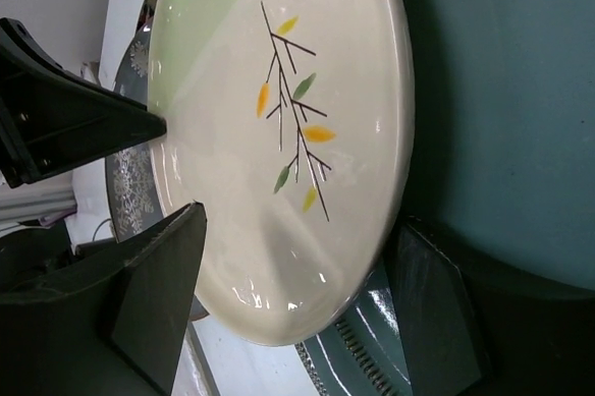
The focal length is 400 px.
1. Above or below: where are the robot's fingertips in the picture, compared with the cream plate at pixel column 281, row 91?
below
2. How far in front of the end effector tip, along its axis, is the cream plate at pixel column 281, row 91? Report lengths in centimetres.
3.8 centimetres
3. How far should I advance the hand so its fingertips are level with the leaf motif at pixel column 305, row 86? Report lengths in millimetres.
31 millimetres
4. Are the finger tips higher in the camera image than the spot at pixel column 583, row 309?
yes
